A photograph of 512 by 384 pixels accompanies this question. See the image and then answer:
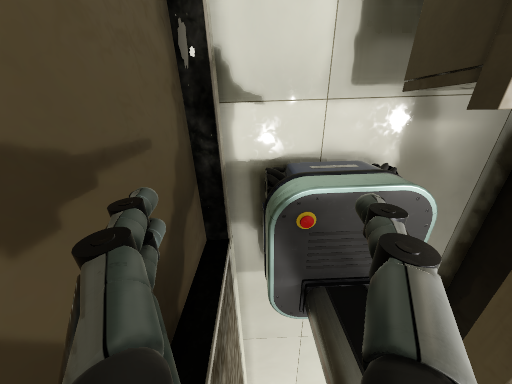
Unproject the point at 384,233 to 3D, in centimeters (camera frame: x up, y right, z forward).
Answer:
(-1.9, 5.9, 8.5)

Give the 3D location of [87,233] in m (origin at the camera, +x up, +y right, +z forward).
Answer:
(-0.045, -0.183, 0.202)

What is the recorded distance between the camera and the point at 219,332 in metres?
0.470

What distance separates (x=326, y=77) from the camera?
54.5 centimetres

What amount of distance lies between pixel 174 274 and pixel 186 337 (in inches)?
5.26

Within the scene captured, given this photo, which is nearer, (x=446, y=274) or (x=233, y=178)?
(x=233, y=178)

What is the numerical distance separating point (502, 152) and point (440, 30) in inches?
27.35

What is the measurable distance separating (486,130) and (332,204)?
662 millimetres

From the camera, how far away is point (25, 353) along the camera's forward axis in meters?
0.144

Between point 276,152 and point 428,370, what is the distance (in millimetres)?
615

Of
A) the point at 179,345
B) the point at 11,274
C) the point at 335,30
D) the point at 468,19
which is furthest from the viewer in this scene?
the point at 335,30

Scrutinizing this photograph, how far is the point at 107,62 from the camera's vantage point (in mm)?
239

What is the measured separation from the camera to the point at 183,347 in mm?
380

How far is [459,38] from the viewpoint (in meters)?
0.259

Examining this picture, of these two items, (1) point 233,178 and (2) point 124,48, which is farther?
(1) point 233,178

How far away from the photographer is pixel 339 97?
22.31 inches

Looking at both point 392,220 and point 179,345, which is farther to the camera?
point 179,345

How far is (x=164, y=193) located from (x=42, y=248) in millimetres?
225

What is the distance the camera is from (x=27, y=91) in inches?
5.99

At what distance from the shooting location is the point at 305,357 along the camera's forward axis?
3.709 feet

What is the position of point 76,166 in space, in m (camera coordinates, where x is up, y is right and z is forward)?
(0.026, -0.186, 0.192)

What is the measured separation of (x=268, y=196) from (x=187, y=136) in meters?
0.286

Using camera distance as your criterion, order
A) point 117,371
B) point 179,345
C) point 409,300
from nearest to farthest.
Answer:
point 117,371 → point 409,300 → point 179,345
